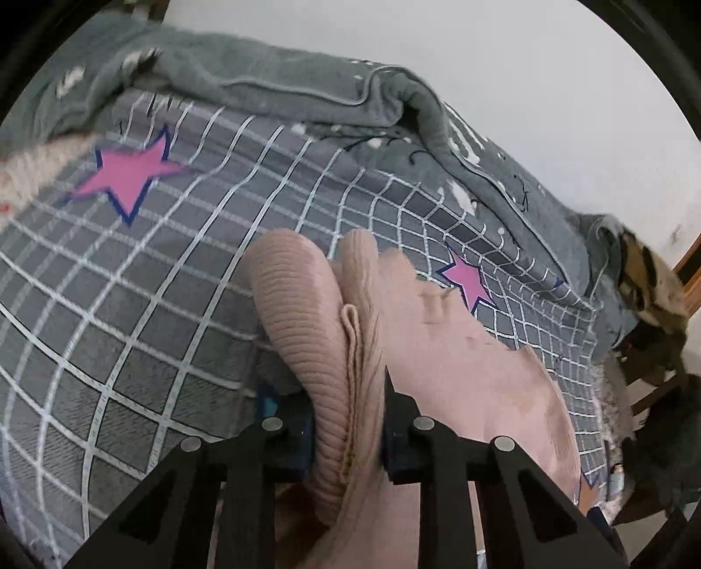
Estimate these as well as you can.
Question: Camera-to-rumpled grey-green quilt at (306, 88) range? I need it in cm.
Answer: roughly 29.5 centimetres

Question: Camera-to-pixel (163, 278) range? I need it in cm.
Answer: roughly 17.4 centimetres

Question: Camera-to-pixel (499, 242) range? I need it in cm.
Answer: roughly 38.4 centimetres

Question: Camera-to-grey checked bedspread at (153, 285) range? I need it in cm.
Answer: roughly 16.6 centimetres

